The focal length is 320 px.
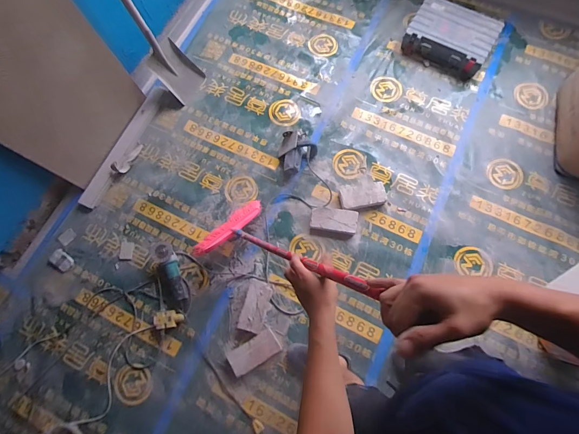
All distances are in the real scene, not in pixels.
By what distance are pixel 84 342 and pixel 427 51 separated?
7.150 ft

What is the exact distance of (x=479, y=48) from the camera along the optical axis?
1.618 m

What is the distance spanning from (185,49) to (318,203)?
1155mm

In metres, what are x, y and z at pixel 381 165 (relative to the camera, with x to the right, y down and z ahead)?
(0.460, -0.256, 1.598)

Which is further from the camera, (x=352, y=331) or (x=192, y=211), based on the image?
(x=192, y=211)

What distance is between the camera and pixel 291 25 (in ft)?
6.136

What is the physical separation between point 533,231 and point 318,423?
58.80 inches

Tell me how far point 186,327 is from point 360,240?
2.865 feet

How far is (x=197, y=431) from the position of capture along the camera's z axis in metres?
1.298

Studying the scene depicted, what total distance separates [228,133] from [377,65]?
89.8 centimetres

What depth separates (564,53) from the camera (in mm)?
1708

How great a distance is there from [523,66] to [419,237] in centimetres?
112.7

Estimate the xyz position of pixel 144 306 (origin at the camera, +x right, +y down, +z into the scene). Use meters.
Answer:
(-0.655, 0.406, 1.446)

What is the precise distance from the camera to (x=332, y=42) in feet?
5.976

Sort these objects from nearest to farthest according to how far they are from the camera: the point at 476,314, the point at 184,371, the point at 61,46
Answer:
1. the point at 476,314
2. the point at 184,371
3. the point at 61,46

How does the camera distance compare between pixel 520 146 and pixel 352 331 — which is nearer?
pixel 352 331

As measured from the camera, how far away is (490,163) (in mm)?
1573

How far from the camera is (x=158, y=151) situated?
1664 millimetres

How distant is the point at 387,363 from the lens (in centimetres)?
136.7

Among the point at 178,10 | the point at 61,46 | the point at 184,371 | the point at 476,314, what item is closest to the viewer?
the point at 476,314

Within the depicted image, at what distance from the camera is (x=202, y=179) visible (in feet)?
5.333

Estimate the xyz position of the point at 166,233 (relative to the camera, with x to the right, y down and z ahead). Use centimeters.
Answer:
(-59.2, 7.7, 153.7)

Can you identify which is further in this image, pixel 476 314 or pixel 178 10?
pixel 178 10
